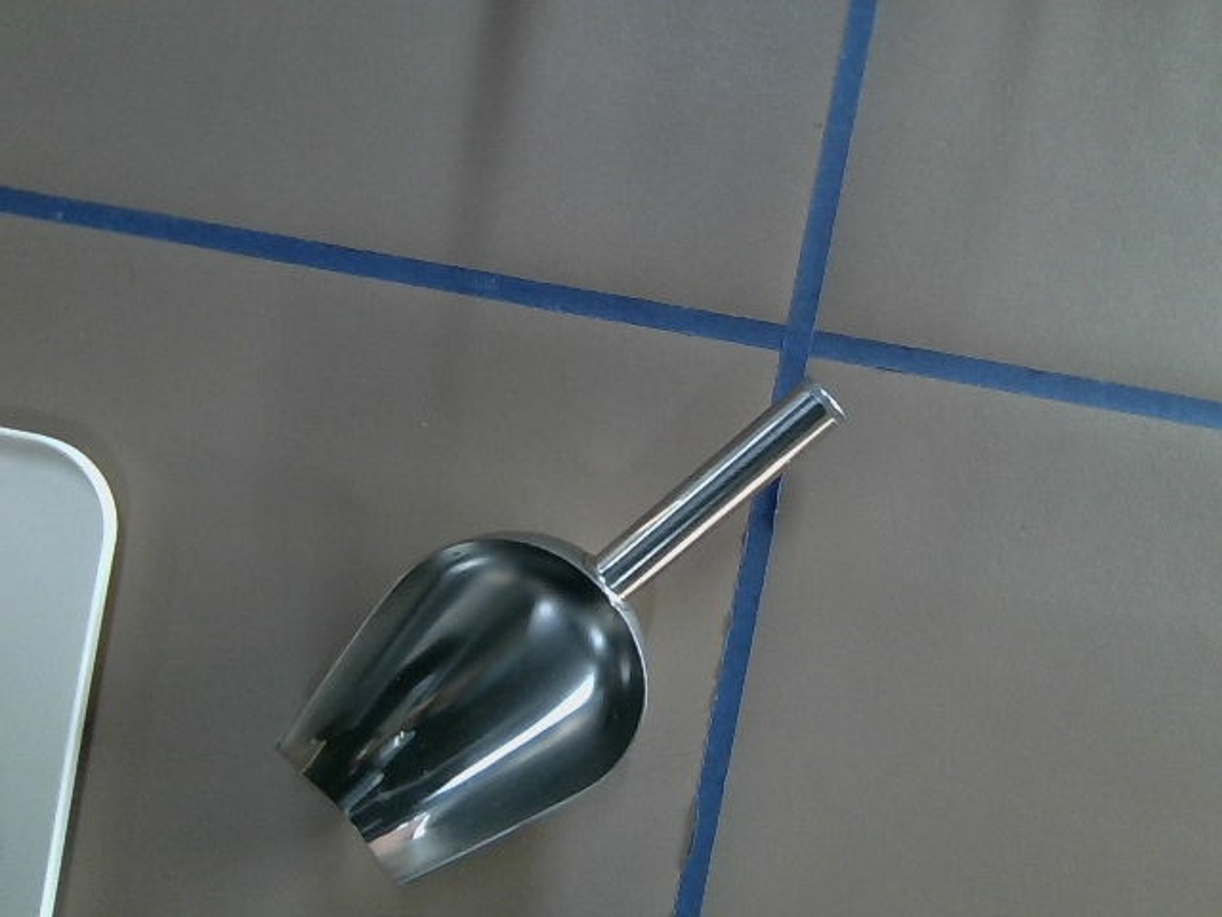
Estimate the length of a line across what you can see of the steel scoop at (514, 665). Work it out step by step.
Physical size ≈ 23.1 cm
Edges: (347, 817), (819, 390)
Size in the image = √((819 - 347)² + (817 - 390)²) = 636 px
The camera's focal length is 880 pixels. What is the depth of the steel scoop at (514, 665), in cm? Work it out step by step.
Distance = focal length × physical size / size in the image = 880 × 23.1 / 636 = 32.0 cm
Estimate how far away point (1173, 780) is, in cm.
33.2
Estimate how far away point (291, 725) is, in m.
0.345
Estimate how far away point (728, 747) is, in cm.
33.8
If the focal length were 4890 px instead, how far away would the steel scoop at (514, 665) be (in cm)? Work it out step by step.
Distance = focal length × physical size / size in the image = 4890 × 23.1 / 636 = 177.6 cm
